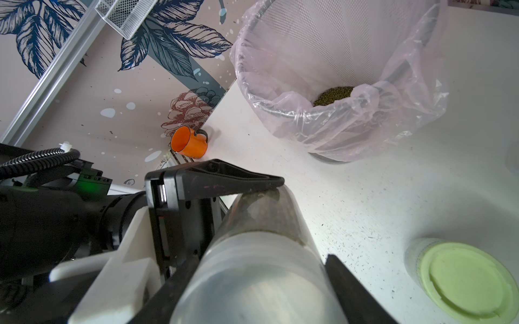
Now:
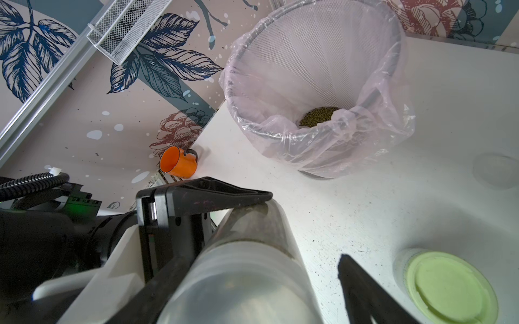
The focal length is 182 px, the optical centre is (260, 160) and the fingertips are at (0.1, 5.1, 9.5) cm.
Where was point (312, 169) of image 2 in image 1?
[325, 151]
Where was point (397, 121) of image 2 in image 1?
[426, 99]
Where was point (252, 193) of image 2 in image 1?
[263, 178]
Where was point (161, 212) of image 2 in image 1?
[170, 194]
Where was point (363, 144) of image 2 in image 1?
[383, 125]
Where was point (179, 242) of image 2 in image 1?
[189, 225]
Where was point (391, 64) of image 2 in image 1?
[425, 32]
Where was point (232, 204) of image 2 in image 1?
[242, 189]
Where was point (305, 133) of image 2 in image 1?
[320, 111]
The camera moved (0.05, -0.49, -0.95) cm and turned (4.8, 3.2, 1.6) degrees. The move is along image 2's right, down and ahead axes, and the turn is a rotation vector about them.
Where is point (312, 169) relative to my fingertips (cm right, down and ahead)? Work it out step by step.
Match in image 1: (325, 151)
Lens distortion: small
Without the rotation = (325, 151) rotated by (-4.8, -3.2, -1.6) degrees = (314, 165)
Shift in y = 165 - 169 = -4 px, too small to triangulate
Depth by eye ≈ 29.8 cm
Right of the camera = (x - centre x) × depth / focal length = (312 - 260) × 29.8 / 182 = 8.5 cm
Down from the camera = (y - centre y) × depth / focal length = (169 - 160) × 29.8 / 182 = 1.5 cm
Offset = (right, down, depth) - fingertips = (8.5, 1.5, 29.8) - (0.1, 5.1, 9.5) = (8.4, -3.6, 20.3) cm
If I closed now, would that point be between the fingertips? no
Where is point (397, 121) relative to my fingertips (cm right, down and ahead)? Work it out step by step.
Match in image 1: (426, 99)
Lens distortion: small
Without the rotation = (426, 99) rotated by (-4.8, -3.2, -1.6) degrees = (403, 114)
Shift in y = 114 - 121 = -7 px, too small to triangulate
Depth by eye ≈ 20.2 cm
Right of the camera ≈ 15.2 cm
Down from the camera ≈ -4.0 cm
Offset = (right, down, depth) - fingertips = (15.2, -4.0, 20.2) - (0.1, 5.1, 9.5) = (15.1, -9.1, 10.7) cm
If I closed now, would that point be between the fingertips? no
